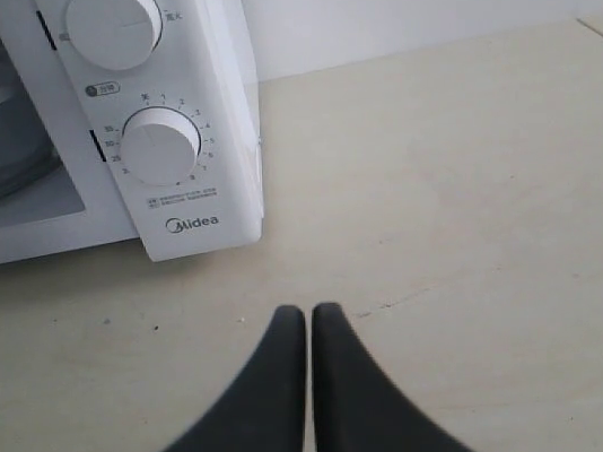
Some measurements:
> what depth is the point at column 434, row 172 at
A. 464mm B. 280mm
A
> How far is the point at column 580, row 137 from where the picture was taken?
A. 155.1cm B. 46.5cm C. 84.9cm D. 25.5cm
B
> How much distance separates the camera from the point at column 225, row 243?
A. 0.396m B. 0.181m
A
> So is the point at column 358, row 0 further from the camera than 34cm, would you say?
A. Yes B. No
A
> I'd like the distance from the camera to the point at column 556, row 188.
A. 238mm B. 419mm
B
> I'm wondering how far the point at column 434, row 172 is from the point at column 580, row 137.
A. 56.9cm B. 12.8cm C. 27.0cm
B
